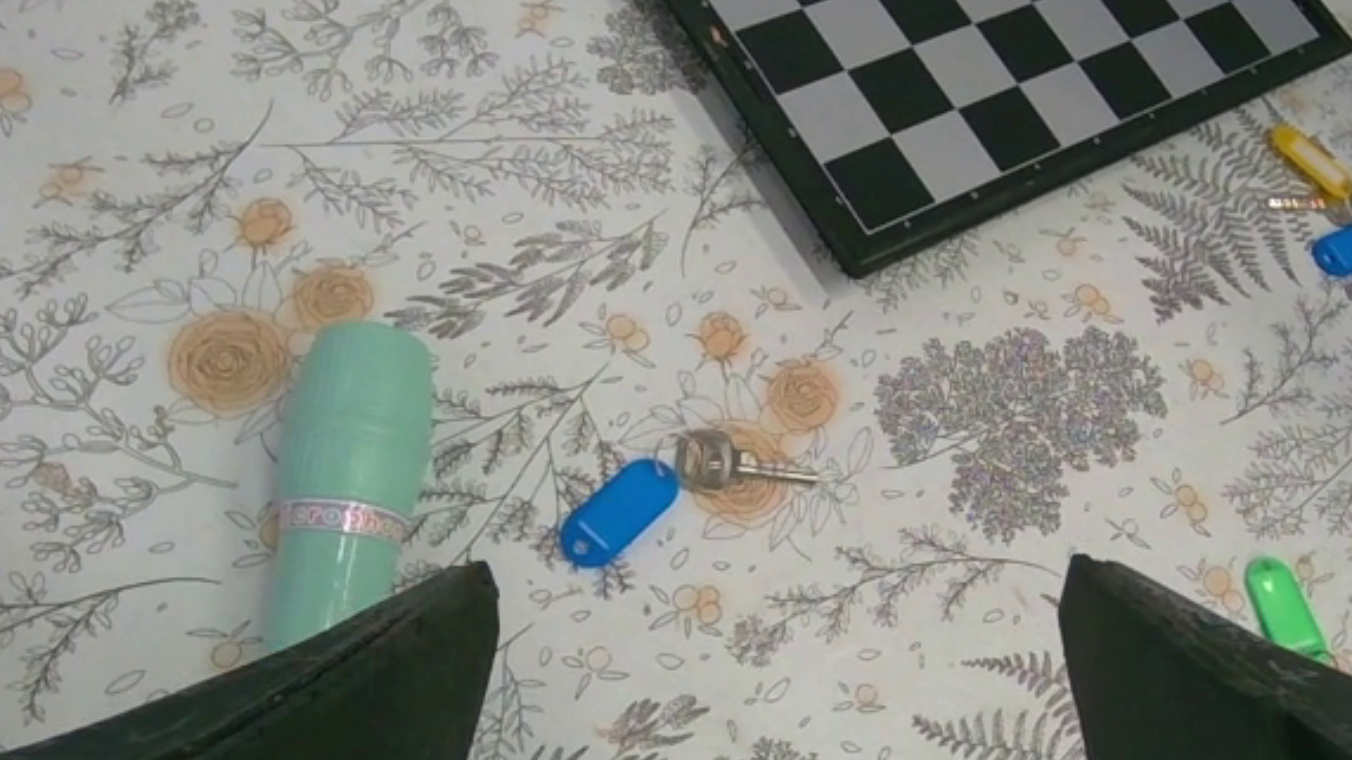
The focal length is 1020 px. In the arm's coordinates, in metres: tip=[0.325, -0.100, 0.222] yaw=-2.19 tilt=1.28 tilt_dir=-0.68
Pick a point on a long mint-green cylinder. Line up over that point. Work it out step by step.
Long mint-green cylinder: at (361, 403)
Where the gripper would land: (649, 751)
Offset right in the image ~ -0.098 m
Offset up in the image ~ 0.097 m
Image right, in the arm's axes = (cos(yaw), sin(yaw)) = (cos(-2.19), sin(-2.19)) = (-0.580, -0.814)
Image up, in the arm's axes = (-sin(yaw), cos(yaw)) = (0.814, -0.580)
Move = offset right * image right + offset up * image up = -0.098 * (-0.580, -0.814) + 0.097 * (0.814, -0.580) = (0.136, 0.024) m
New position = tip + move = (0.325, -0.100) + (0.136, 0.024) = (0.461, -0.076) m
Distance to move = sqrt(0.136**2 + 0.024**2) = 0.138 m
Lined up to begin with (within 0.02 m)? 0.138 >= 0.02, so no
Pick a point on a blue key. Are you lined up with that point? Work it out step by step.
Blue key: at (633, 498)
Where the gripper would land: (649, 751)
Offset right in the image ~ -0.011 m
Offset up in the image ~ 0.086 m
Image right, in the arm's axes = (cos(yaw), sin(yaw)) = (cos(-2.19), sin(-2.19)) = (-0.580, -0.814)
Image up, in the arm's axes = (-sin(yaw), cos(yaw)) = (0.814, -0.580)
Move = offset right * image right + offset up * image up = -0.011 * (-0.580, -0.814) + 0.086 * (0.814, -0.580) = (0.076, -0.041) m
New position = tip + move = (0.325, -0.100) + (0.076, -0.041) = (0.401, -0.141) m
Distance to move = sqrt(0.076**2 + (-0.041)**2) = 0.086 m
Lined up (within 0.02 m)? 0.086 >= 0.02, so no
